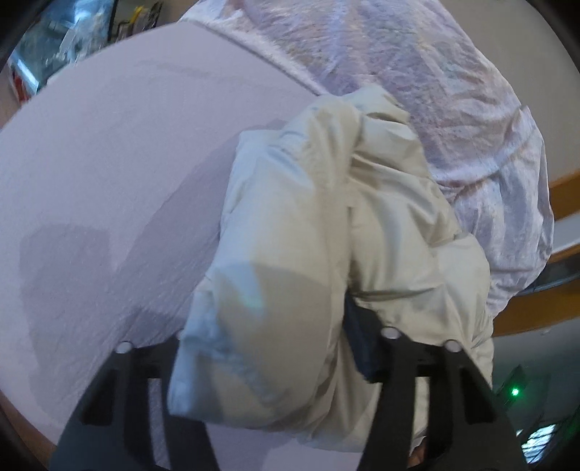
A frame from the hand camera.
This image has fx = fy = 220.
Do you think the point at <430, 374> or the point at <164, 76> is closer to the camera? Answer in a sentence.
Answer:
The nearer to the camera, of the point at <430, 374> and the point at <164, 76>, is the point at <430, 374>.
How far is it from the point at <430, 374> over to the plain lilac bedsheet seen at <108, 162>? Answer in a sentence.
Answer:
The real-world distance between the point at <430, 374> and the plain lilac bedsheet seen at <108, 162> is approximately 22.1 centimeters.
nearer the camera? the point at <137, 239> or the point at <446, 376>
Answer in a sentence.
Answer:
Of the point at <137, 239> and the point at <446, 376>, the shallower in depth is the point at <446, 376>.
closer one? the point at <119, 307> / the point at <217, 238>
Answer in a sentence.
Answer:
Comparing the point at <119, 307> and the point at <217, 238>, the smaller distance from the camera belongs to the point at <119, 307>.
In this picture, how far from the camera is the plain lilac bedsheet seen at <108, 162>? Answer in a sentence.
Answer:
The estimated depth of the plain lilac bedsheet seen at <108, 162> from the camera is 11.5 centimeters.
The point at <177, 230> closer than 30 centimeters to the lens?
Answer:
Yes.
